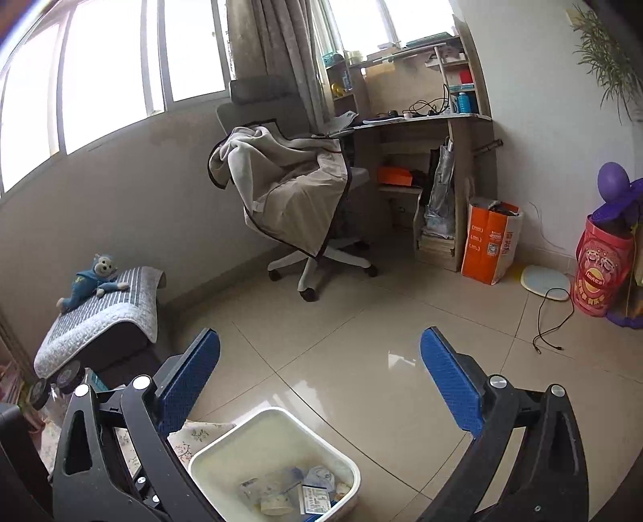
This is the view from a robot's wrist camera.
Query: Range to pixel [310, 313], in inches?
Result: 40
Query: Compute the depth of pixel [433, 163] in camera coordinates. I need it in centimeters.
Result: 90
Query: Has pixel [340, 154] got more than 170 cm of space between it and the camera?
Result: no
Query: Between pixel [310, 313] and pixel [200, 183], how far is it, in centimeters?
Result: 86
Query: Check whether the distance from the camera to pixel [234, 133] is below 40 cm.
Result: no
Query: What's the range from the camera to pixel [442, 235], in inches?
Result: 41
